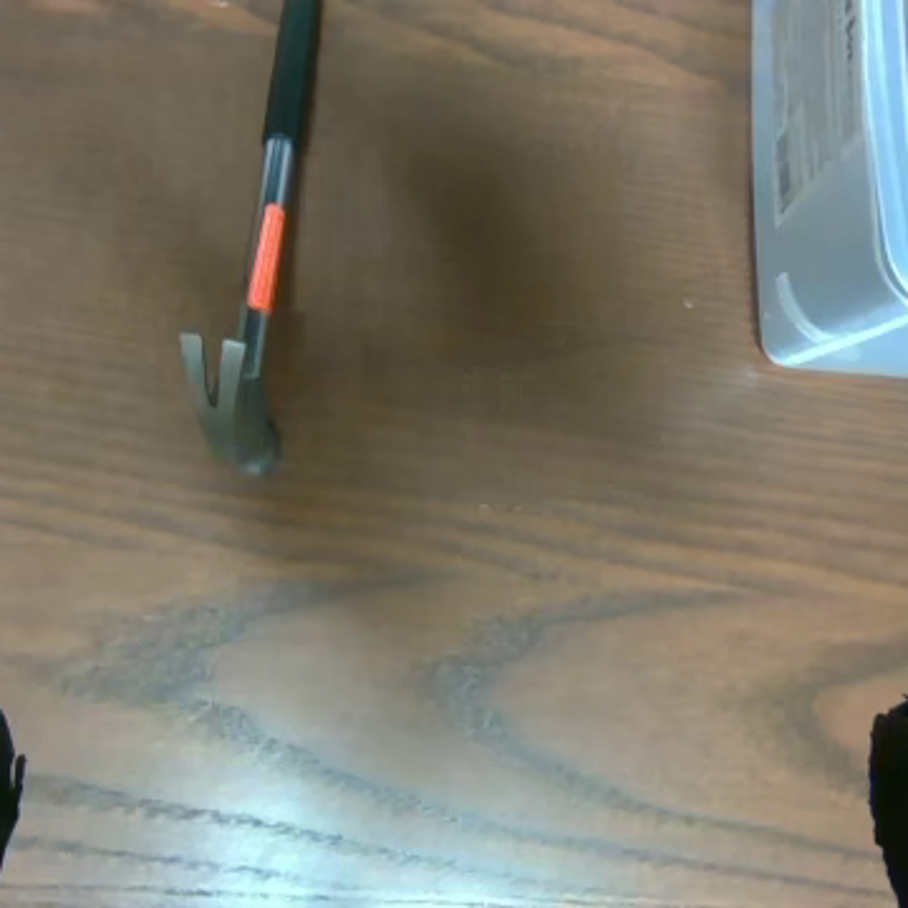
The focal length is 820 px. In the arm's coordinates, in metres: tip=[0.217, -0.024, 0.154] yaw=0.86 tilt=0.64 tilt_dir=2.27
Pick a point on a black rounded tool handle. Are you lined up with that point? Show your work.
Black rounded tool handle: at (296, 114)
Going straight down, the gripper lands at: (401, 652)
Gap right in the image ~ -0.039 m
Gap up in the image ~ 0.171 m
Image right, in the arm's axes = (cos(yaw), sin(yaw)) = (cos(0.86), sin(0.86)) = (0.652, 0.758)
Image up, in the arm's axes = (-sin(yaw), cos(yaw)) = (-0.758, 0.652)
Move = gap right * image right + gap up * image up = -0.039 * (0.652, 0.758) + 0.171 * (-0.758, 0.652) = (-0.155, 0.082) m
New position = tip + move = (0.217, -0.024) + (-0.155, 0.082) = (0.062, 0.058) m
Length of the move = sqrt((-0.155)**2 + 0.082**2) = 0.175 m
Lined up (within 0.02 m)? 0.175 >= 0.02, so no
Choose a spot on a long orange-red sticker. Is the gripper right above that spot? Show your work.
Long orange-red sticker: at (268, 261)
Going straight down, the gripper lands at: (401, 652)
Gap right in the image ~ -0.044 m
Gap up in the image ~ 0.115 m
Image right, in the arm's axes = (cos(yaw), sin(yaw)) = (cos(0.86), sin(0.86)) = (0.652, 0.758)
Image up, in the arm's axes = (-sin(yaw), cos(yaw)) = (-0.758, 0.652)
Move = gap right * image right + gap up * image up = -0.044 * (0.652, 0.758) + 0.115 * (-0.758, 0.652) = (-0.116, 0.042) m
New position = tip + move = (0.217, -0.024) + (-0.116, 0.042) = (0.101, 0.018) m
Length of the move = sqrt((-0.116)**2 + 0.042**2) = 0.123 m
Lined up (within 0.02 m)? 0.123 >= 0.02, so no
